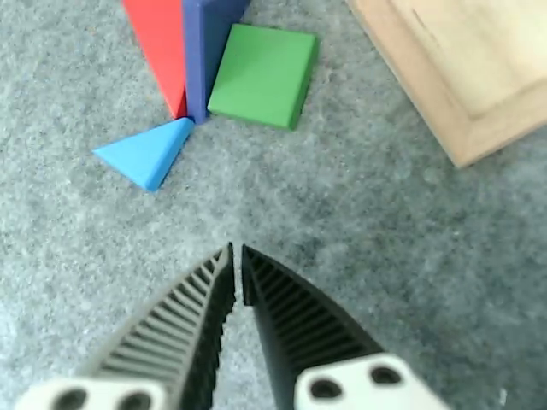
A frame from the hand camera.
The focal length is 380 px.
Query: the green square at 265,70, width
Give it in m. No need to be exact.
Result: It measures about 0.04 metres.
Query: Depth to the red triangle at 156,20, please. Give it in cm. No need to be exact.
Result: The red triangle at 156,20 sits about 17 centimetres away.
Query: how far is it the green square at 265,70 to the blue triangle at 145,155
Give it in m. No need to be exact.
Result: I'd say 0.06 metres.
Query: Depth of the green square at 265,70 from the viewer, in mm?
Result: The green square at 265,70 sits about 148 millimetres away.
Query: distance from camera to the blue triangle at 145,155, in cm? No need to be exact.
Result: About 16 centimetres.
